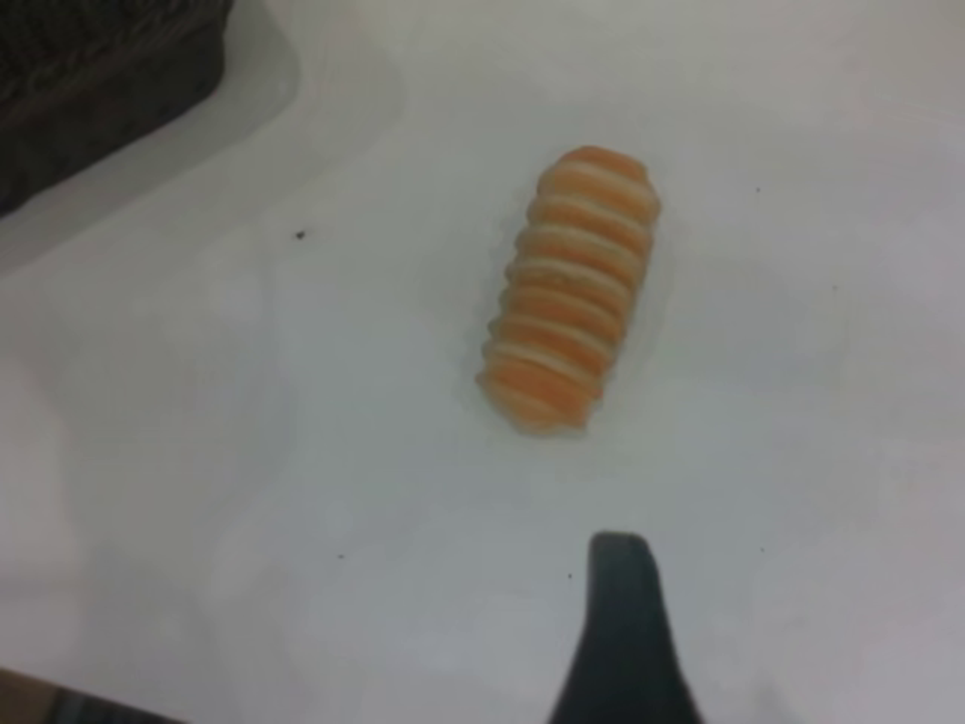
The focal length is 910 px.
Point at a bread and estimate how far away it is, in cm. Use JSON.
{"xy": [570, 287], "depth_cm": 41.8}
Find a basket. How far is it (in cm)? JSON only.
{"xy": [104, 77], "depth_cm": 45.2}
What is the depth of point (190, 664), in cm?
41.5
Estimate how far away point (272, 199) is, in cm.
49.6
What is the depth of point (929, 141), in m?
0.480
